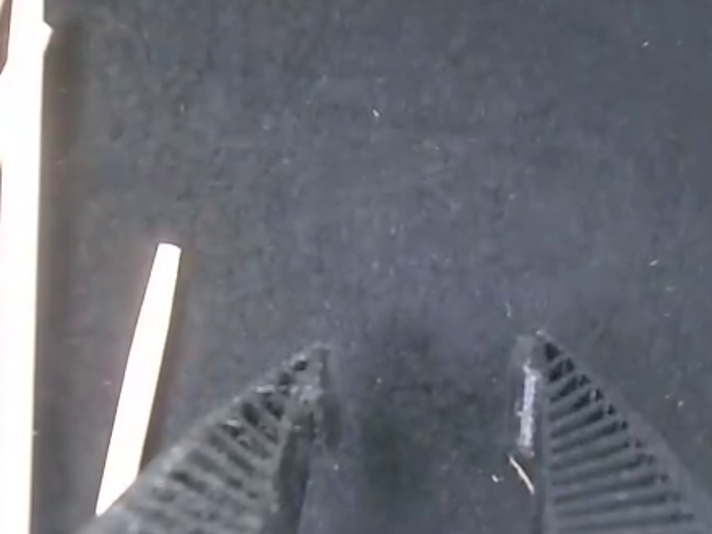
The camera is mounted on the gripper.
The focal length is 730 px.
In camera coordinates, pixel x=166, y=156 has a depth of 14.5 centimetres.
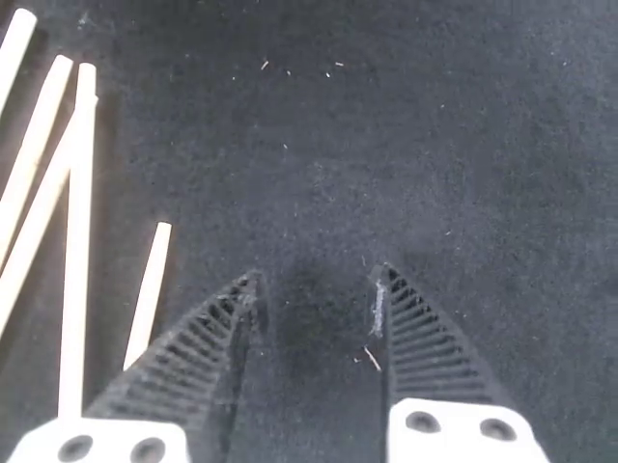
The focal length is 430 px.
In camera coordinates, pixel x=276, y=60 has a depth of 15.2 centimetres.
